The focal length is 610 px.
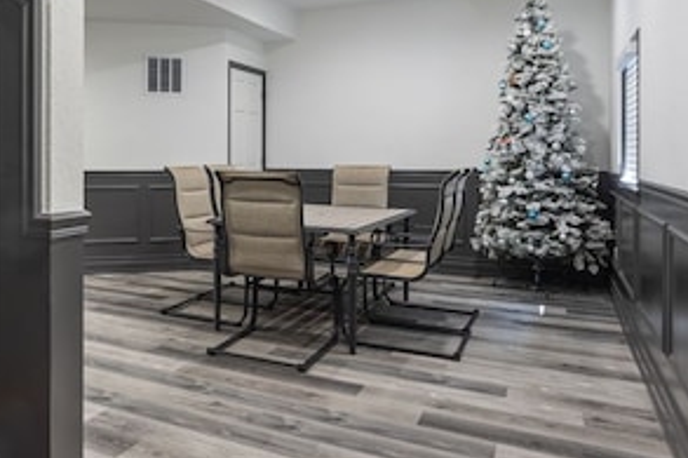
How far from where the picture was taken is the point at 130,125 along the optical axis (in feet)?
19.7

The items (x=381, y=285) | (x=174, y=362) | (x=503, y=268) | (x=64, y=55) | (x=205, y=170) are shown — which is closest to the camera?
(x=64, y=55)

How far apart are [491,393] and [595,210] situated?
316 cm

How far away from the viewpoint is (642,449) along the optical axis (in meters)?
2.78

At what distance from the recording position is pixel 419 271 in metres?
3.96

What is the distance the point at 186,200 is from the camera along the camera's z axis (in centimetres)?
454

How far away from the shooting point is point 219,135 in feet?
21.3

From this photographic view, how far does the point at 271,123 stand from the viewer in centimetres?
743

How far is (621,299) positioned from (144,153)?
428 cm

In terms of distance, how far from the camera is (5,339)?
133 cm

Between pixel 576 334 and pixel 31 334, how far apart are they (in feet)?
12.5

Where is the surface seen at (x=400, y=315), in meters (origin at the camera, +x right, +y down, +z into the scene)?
(0.31, 0.58, 4.54)

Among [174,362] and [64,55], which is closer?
[64,55]

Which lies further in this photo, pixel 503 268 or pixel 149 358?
pixel 503 268

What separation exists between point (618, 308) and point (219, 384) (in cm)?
315

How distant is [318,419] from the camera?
8.91 feet

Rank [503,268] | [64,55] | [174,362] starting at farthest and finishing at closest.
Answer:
[503,268]
[174,362]
[64,55]

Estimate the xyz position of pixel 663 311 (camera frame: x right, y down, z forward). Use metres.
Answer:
(1.28, 0.33, 3.09)

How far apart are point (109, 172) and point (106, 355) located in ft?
10.0

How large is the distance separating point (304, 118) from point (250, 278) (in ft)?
12.6

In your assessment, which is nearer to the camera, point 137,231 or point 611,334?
point 611,334

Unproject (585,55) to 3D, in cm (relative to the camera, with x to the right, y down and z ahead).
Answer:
(217, -169, 648)

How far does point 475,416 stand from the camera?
2.92 meters
